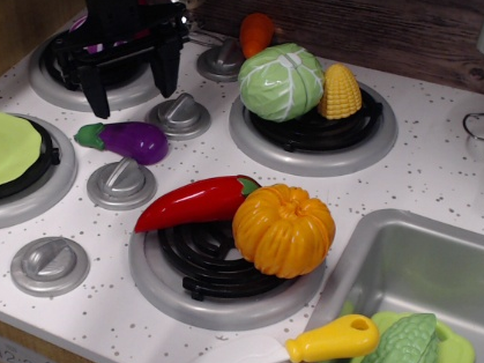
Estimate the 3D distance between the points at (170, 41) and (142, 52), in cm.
2.4
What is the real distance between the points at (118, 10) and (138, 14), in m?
0.015
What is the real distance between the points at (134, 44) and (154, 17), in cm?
2.5
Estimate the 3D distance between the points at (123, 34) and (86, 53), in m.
0.031
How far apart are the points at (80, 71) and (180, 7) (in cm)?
8.8
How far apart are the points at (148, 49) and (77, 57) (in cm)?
5.5
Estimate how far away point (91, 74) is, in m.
0.515
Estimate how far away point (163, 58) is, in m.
0.531
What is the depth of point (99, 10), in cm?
48.8
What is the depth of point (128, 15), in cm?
49.7
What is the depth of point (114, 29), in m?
0.500
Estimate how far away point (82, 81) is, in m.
0.517
